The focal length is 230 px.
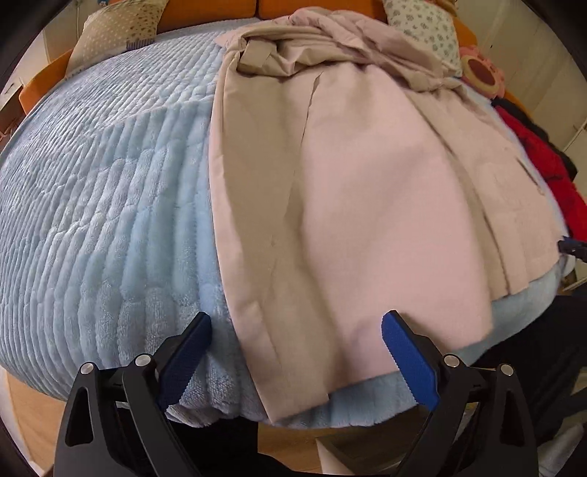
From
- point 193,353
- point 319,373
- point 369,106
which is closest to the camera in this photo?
point 193,353

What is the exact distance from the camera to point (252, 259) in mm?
129

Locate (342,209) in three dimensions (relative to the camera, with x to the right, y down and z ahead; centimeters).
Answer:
(3.3, -2.8, 15.3)

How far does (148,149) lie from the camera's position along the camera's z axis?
0.178 m

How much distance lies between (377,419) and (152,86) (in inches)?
19.87

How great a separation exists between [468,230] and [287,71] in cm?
29.6

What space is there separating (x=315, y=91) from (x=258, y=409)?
0.307 meters

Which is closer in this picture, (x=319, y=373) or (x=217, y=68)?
(x=319, y=373)

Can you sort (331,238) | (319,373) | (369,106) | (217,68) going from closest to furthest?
(319,373)
(331,238)
(369,106)
(217,68)

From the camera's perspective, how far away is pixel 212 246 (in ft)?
0.469

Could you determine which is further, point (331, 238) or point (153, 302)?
point (331, 238)

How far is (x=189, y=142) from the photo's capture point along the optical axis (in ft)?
0.605

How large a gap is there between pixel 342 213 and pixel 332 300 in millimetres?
59

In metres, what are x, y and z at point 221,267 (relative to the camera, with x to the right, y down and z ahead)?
(-0.042, 0.010, 0.124)

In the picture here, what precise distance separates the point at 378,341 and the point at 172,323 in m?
0.124

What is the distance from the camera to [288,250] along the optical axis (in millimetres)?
147

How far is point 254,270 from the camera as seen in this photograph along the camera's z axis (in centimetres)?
12.6

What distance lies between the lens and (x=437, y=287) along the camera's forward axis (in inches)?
4.57

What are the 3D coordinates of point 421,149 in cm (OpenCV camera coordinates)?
(9.7, -7.8, 14.3)

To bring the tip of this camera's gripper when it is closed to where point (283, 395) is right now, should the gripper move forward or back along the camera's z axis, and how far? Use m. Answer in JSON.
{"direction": "back", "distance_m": 0.023}

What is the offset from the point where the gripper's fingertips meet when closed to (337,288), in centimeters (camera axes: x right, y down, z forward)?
(2.7, -1.1, 0.9)

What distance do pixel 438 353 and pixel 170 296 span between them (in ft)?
0.479

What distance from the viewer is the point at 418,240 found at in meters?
0.129

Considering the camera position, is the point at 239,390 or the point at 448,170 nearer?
the point at 239,390

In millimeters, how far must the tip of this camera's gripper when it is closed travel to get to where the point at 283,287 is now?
15

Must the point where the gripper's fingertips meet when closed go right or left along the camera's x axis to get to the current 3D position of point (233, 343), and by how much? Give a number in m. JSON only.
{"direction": "left", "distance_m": 0.035}

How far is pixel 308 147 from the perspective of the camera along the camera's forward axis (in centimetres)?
18.6
